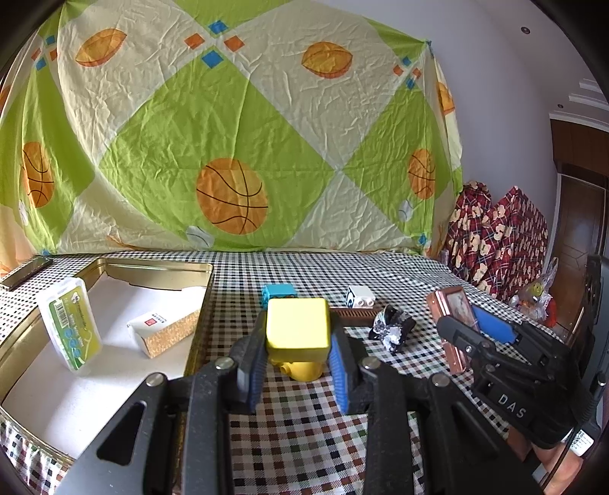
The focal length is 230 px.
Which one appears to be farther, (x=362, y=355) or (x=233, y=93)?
(x=233, y=93)

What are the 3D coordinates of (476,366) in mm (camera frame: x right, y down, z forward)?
(113, 67, 103)

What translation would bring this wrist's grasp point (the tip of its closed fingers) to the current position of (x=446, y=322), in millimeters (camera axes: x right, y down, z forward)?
(113, 13, 16)

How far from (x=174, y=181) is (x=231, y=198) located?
126 millimetres

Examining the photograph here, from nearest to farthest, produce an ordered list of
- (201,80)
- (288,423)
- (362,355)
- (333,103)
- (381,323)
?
(362,355) < (288,423) < (381,323) < (201,80) < (333,103)

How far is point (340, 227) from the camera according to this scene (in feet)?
1.867

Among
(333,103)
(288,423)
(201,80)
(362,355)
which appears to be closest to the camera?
(362,355)

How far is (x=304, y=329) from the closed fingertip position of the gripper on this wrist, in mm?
32

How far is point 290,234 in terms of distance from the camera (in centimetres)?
53.0

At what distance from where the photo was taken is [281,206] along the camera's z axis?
496mm

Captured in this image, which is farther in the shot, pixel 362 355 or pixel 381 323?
pixel 381 323

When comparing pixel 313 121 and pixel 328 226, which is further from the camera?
pixel 328 226

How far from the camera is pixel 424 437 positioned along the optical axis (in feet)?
0.164

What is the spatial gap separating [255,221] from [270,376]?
1.155ft

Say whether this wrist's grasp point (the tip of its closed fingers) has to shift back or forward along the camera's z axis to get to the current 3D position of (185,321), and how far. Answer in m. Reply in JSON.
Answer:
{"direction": "forward", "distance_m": 0.082}

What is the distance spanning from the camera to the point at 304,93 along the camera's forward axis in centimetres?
42.3

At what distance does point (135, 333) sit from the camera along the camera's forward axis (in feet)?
0.569

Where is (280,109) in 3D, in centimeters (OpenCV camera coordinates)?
(-3.7, -32.0, 42.0)

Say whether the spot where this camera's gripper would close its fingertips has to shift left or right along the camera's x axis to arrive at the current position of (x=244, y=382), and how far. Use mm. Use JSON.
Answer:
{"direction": "left", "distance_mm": 18}

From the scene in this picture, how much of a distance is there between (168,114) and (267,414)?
0.501 meters

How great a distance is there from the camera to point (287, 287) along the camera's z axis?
0.316 m

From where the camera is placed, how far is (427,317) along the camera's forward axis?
32.8 centimetres

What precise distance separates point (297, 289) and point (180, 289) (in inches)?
7.35

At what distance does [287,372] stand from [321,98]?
1.767 ft

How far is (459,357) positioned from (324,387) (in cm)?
12.2

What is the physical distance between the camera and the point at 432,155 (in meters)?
0.596

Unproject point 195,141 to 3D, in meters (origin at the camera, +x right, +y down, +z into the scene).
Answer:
(-0.200, -0.233, 0.382)
